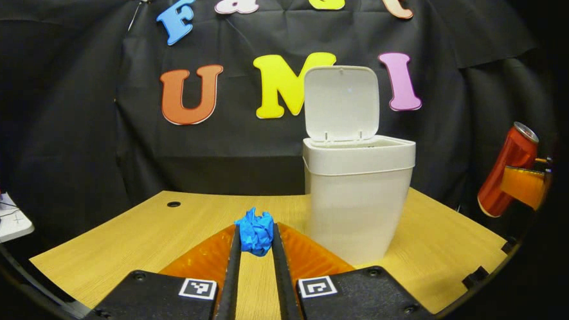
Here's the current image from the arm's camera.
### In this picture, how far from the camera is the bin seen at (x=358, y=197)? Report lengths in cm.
I'd estimate 29.0 centimeters.

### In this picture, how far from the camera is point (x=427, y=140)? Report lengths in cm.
I'd estimate 74.1 centimeters.

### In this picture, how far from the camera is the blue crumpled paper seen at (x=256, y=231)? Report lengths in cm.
I'd estimate 13.8 centimeters.

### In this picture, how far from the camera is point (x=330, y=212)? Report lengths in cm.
I'd estimate 30.3 centimeters.

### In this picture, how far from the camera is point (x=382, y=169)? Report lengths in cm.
I'd estimate 27.5 centimeters.

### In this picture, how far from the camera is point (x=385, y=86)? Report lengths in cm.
I'd estimate 69.4 centimeters.

